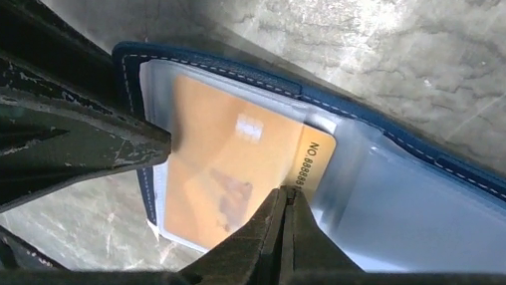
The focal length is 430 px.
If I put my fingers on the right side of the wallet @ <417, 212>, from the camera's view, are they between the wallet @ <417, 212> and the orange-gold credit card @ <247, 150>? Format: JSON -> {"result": "no"}
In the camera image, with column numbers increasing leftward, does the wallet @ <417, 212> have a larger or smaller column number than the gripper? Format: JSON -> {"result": "smaller"}
